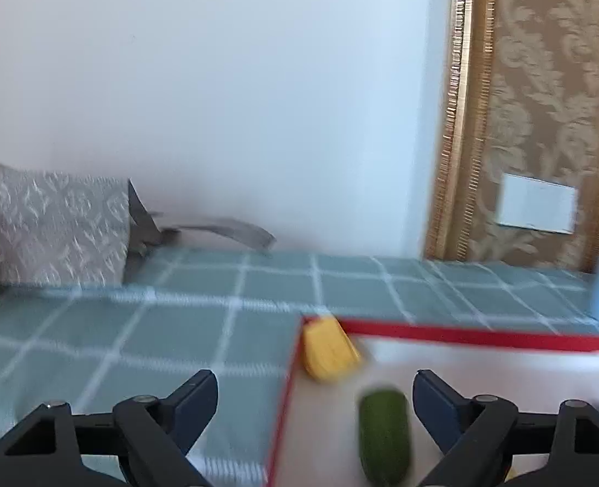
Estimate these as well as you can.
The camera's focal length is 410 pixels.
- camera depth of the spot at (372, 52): 65 centimeters
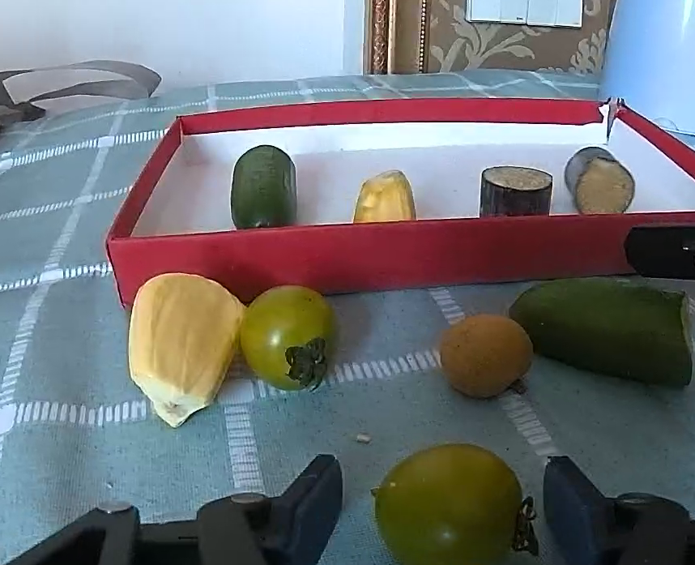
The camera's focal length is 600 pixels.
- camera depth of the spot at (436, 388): 21 centimeters
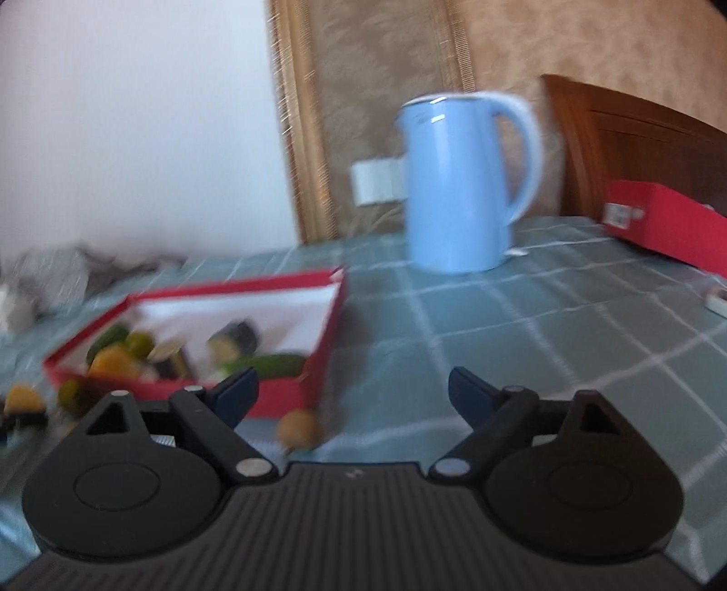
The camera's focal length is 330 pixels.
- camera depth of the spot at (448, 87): 62 centimeters
